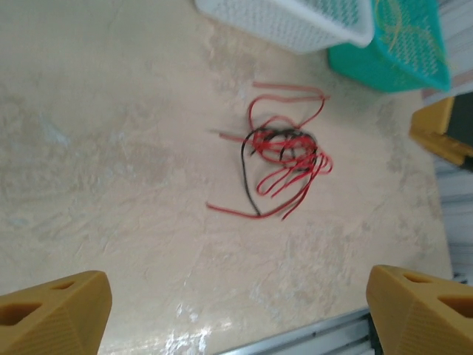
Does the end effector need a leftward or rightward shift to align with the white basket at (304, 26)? right
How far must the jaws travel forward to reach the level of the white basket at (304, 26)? 33.4 centimeters
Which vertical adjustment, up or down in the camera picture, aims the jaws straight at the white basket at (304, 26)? up
